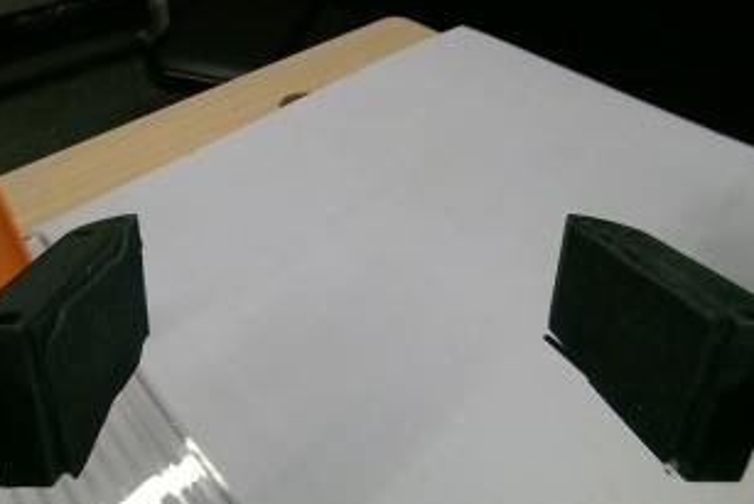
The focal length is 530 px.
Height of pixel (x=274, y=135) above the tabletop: 0.000 metres
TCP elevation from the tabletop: 0.186 metres
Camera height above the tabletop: 0.271 metres
